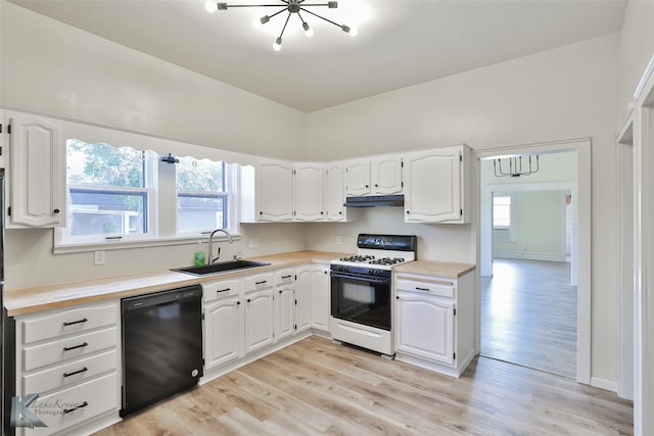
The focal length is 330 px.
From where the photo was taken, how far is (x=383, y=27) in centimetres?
260

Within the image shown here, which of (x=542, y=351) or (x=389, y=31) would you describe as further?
(x=542, y=351)

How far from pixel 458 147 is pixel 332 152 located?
6.04 ft

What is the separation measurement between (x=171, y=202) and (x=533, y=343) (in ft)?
13.6

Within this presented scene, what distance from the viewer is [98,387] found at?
2.18 metres

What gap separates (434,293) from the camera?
2996 millimetres

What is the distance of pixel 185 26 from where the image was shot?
2.58m

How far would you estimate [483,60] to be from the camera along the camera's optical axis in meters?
3.15

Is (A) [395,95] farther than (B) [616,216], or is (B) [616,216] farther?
(A) [395,95]

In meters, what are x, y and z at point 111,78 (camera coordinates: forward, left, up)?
(2.80, 1.85, 1.20)

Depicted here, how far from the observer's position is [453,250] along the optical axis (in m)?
3.46

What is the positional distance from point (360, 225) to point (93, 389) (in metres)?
3.01

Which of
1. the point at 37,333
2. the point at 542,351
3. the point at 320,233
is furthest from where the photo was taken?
the point at 320,233

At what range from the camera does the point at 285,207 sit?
13.1 ft

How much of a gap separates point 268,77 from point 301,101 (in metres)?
0.83

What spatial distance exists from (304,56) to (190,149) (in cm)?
141

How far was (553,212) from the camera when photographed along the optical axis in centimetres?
1004

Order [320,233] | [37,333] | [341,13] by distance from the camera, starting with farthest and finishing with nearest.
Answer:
[320,233]
[341,13]
[37,333]

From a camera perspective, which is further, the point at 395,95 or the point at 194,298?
the point at 395,95

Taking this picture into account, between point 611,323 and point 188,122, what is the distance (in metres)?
4.26

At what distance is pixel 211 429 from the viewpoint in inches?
87.4

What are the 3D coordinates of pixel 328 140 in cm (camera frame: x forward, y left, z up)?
(455, -2, 109)

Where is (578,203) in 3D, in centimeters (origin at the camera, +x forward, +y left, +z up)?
(282, -218, 12)
